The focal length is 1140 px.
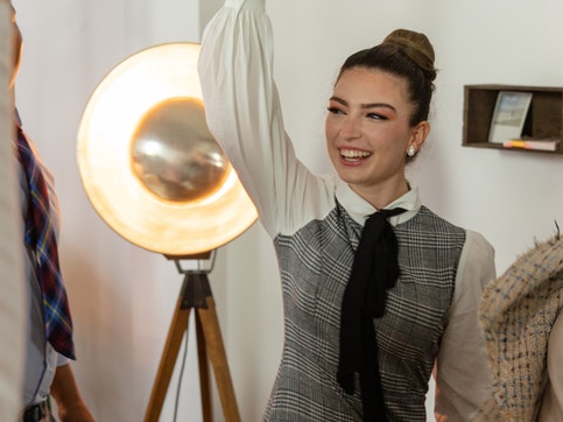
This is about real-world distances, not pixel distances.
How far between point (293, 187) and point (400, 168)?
206mm

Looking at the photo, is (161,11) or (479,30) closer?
(479,30)

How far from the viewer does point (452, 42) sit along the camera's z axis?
117 inches

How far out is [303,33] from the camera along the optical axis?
131 inches

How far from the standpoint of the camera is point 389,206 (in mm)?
2029

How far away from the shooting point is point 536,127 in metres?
2.75

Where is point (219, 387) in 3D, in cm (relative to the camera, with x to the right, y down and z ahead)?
(-16, 46, 295)

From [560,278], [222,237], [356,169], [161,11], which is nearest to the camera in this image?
[560,278]

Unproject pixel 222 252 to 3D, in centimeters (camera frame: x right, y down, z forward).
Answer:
(-19, 13, 358)

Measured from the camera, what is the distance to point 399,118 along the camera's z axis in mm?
2108

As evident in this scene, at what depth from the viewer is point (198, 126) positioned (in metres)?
2.71

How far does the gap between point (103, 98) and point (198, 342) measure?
719 millimetres

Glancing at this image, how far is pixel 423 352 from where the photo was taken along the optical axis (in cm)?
198

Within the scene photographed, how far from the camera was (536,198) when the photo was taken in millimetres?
2829

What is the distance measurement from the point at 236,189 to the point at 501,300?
1.12 m

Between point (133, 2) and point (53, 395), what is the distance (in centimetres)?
162

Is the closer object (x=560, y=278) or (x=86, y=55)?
(x=560, y=278)

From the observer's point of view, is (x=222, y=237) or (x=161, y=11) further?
(x=161, y=11)

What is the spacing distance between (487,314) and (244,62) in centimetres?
61

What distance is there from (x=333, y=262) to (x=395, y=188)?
0.22m

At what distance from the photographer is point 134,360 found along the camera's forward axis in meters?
3.80

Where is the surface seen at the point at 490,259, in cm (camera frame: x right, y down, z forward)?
(37, 9, 204)

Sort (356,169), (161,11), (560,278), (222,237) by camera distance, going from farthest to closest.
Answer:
(161,11)
(222,237)
(356,169)
(560,278)
